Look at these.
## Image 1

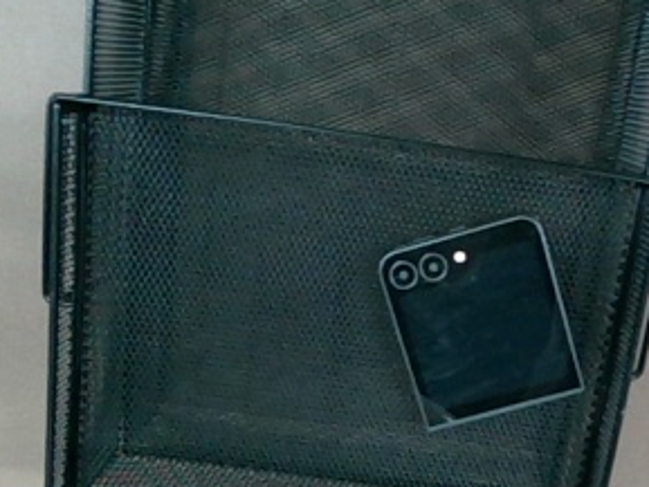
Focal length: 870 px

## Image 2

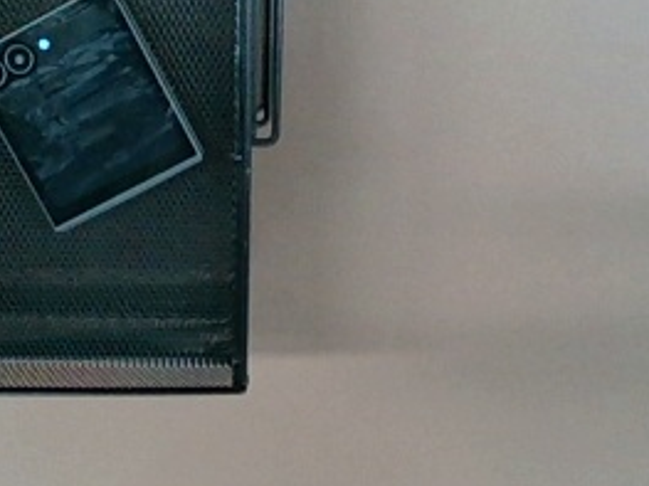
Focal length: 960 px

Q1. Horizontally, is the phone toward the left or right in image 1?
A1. right

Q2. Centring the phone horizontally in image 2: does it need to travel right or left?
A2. right

